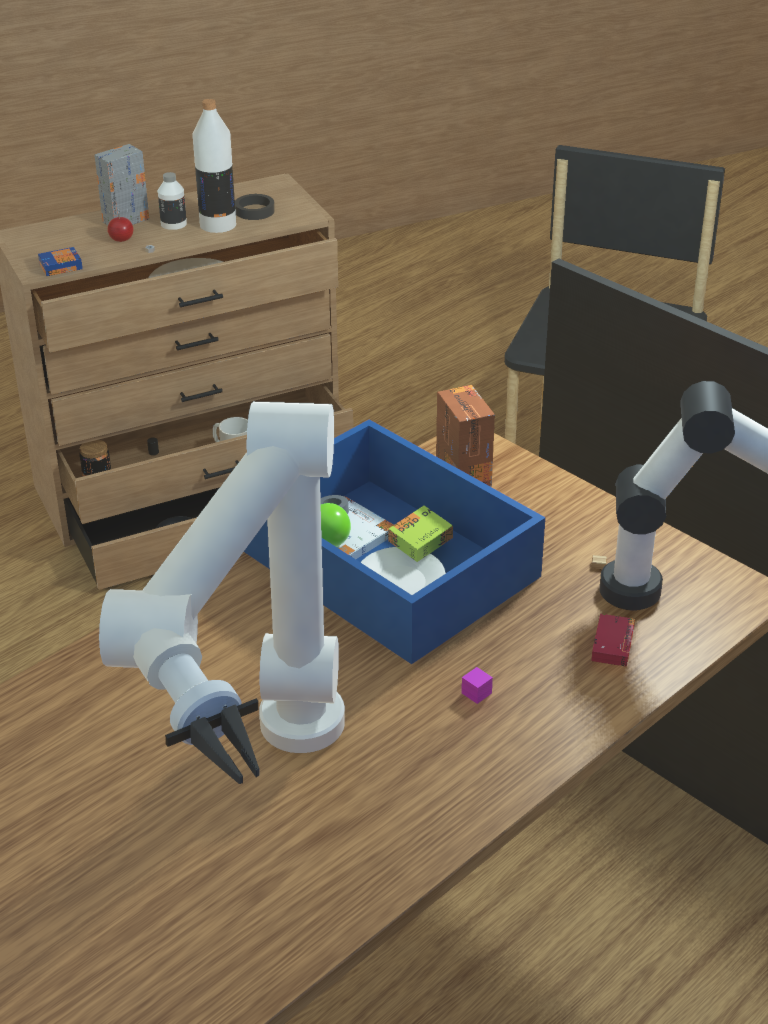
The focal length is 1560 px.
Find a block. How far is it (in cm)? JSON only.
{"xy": [477, 685], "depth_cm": 228.5}
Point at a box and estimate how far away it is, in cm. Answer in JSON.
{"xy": [613, 640], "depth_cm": 238.1}
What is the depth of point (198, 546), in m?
1.900
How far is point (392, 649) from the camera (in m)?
2.392
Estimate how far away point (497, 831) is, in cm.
210.2
